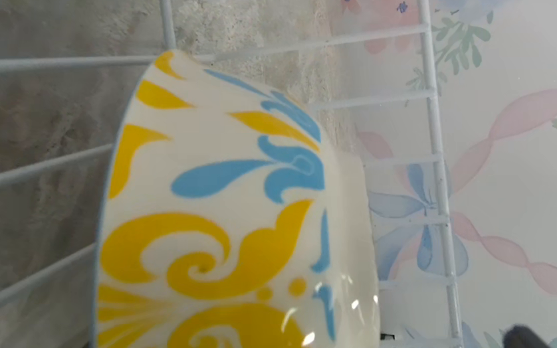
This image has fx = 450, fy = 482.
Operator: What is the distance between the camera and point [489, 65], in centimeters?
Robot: approx. 48 cm
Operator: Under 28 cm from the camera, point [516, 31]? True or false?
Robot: false
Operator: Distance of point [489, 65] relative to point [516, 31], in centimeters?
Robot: approx. 5 cm
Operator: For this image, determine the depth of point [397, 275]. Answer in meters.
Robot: approx. 0.59 m
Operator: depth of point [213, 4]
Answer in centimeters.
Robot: approx. 24 cm
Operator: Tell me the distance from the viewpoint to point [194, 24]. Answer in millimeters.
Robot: approx. 224 mm
